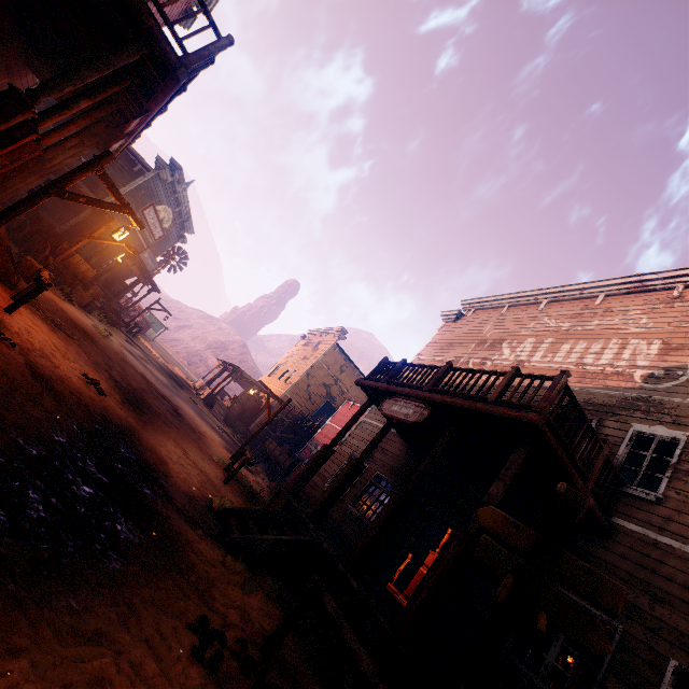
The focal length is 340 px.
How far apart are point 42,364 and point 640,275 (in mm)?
15476

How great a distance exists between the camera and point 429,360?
1580 centimetres

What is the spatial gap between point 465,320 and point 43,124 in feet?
50.9

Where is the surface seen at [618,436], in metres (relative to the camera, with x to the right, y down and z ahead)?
(6.22, 2.09, 7.82)

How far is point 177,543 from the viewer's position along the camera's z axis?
445 centimetres

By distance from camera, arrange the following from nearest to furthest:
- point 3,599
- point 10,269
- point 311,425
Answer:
point 3,599
point 10,269
point 311,425

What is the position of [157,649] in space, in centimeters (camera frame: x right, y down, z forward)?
(-147, 240, 271)

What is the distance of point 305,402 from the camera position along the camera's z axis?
2942 cm

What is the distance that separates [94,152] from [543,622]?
2489 cm

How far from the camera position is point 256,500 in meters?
11.3

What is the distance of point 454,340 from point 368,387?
7.17 m

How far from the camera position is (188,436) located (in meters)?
11.0

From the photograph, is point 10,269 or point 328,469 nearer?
point 10,269

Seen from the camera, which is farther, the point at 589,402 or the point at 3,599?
the point at 589,402

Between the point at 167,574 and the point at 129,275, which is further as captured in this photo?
the point at 129,275

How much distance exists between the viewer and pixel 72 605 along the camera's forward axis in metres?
2.41

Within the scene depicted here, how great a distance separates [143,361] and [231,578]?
52.4 feet

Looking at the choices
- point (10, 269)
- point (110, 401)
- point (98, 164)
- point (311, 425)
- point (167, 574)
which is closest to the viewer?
point (167, 574)

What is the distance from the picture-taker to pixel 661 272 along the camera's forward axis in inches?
409

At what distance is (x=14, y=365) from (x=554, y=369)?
1251 centimetres

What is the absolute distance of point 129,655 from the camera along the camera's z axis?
8.06ft

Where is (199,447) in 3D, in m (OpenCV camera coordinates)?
(-4.59, 3.26, 10.91)

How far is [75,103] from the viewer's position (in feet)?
20.7
